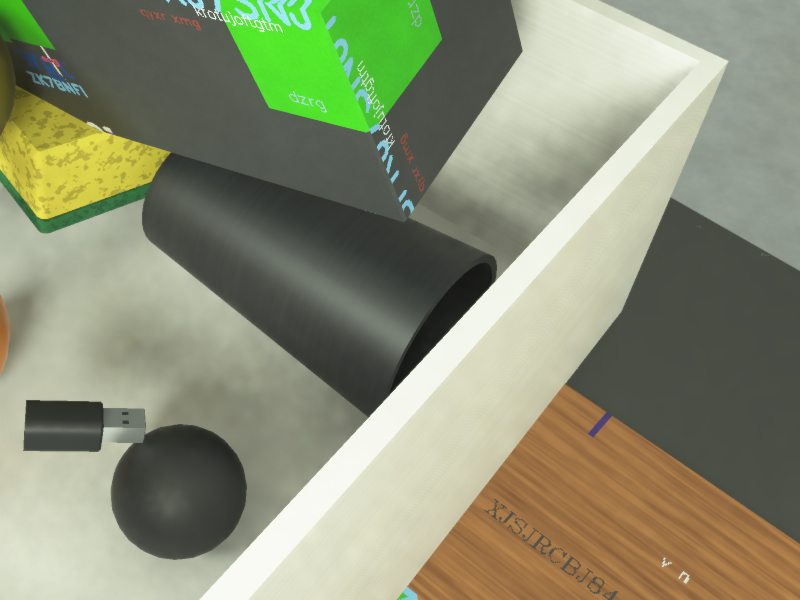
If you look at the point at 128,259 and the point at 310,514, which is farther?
the point at 128,259

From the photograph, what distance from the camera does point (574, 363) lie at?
0.383 metres

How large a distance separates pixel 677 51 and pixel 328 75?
13.4 centimetres

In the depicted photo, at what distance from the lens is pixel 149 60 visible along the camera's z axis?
29.1 cm

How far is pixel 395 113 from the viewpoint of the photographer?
0.267 metres

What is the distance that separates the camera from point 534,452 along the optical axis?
366mm

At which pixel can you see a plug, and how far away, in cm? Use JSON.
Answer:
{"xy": [79, 425], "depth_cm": 29.3}

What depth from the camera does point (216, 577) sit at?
31.9 cm

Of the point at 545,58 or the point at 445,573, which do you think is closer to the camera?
the point at 445,573

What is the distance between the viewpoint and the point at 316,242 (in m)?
0.333

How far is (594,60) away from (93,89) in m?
0.162

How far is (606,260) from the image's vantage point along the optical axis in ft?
1.075

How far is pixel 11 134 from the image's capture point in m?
0.345

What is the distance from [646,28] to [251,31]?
0.144 metres

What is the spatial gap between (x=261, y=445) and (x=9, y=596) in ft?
0.294

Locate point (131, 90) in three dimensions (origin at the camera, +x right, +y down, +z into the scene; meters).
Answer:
(-0.080, -0.062, 0.312)

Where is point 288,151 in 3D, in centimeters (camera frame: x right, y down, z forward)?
(-3.1, -4.1, 29.0)

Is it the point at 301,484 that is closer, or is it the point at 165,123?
the point at 165,123
